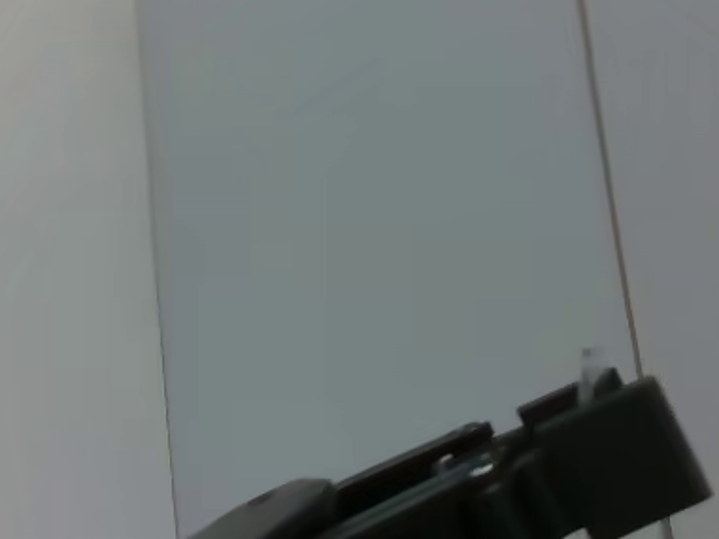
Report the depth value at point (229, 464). Around 30.8 inches
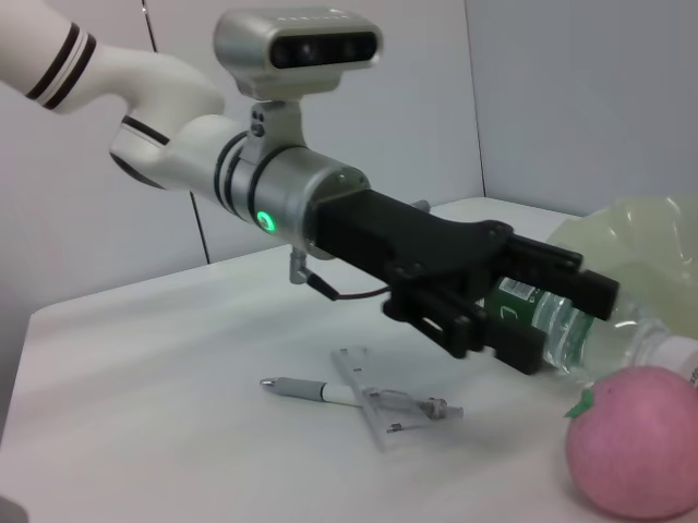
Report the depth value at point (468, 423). Around 15.2 inches
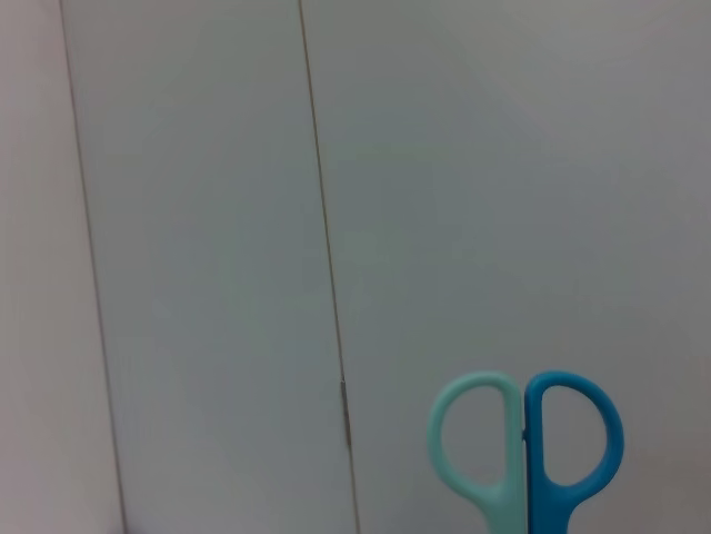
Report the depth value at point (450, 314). Around 15.7 inches
